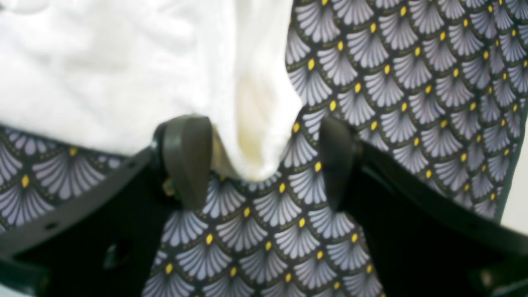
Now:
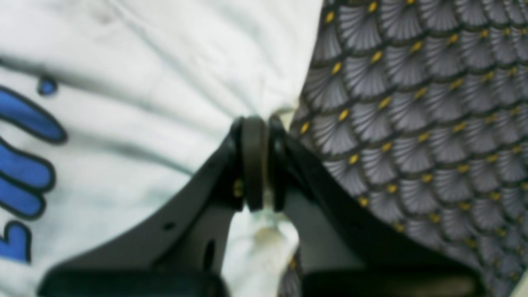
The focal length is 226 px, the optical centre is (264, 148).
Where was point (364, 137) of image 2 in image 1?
[315, 39]
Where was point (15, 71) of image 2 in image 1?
out of view
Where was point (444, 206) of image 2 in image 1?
[407, 94]
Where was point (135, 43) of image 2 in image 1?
out of view
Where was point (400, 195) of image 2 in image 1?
[365, 93]
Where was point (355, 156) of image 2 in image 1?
[312, 62]
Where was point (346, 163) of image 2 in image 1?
[305, 71]
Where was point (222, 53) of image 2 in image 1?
out of view
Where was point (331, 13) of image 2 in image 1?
out of view
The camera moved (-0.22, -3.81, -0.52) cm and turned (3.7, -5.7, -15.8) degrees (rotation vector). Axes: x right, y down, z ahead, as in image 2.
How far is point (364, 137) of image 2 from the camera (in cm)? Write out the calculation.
Match in image 1: (315, 39)
Lens distortion: small
Without the rotation = (315, 39) rotated by (-3.7, 5.7, 15.8) degrees = (364, 74)
Disparity in y = 74 - 137 = -63 px
Pixels from centre = 74 - 148 = -74 px
Depth = (focal length * move down - pixels from centre * move ahead) / disparity = (226 * (-3.81) - (-74) * (-0.52)) / (-63) = (-861.06 - 38.48) / (-63) = -899.54 / (-63) = 14.3 cm
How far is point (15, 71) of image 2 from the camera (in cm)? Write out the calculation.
Match in image 1: out of view, so can't triangulate
Depth by eye ≈ 10.5 cm
